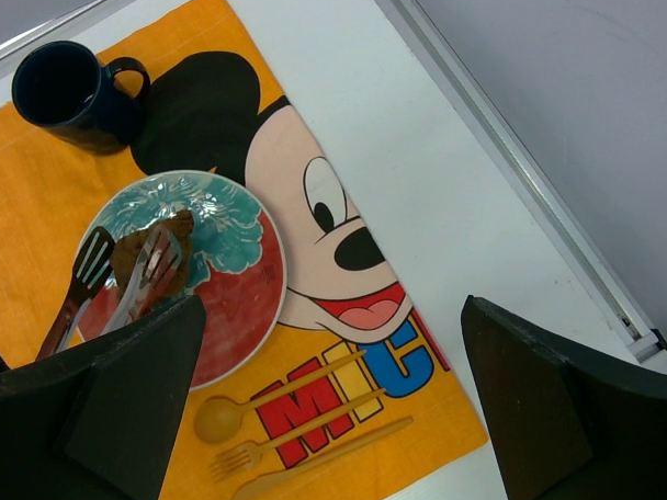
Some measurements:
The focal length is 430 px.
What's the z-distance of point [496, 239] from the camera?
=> approx. 42.7cm
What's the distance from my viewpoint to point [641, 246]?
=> approx. 40.5cm
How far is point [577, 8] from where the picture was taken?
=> approx. 33.3cm
